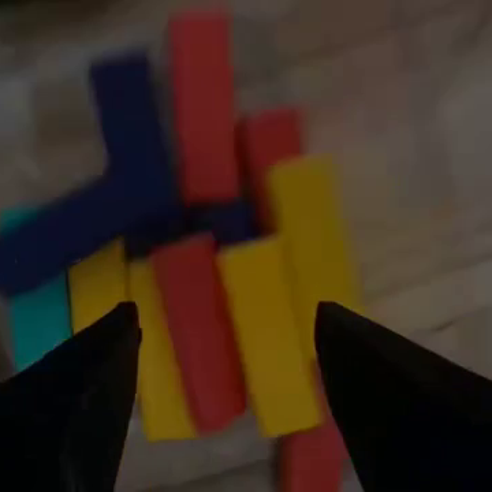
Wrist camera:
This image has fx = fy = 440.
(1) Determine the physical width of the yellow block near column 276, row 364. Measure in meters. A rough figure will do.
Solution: ~0.02 m.
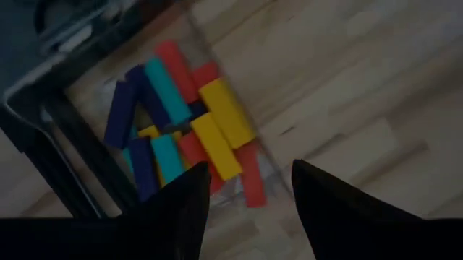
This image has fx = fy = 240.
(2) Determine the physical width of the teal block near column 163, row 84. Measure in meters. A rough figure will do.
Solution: ~0.02 m.
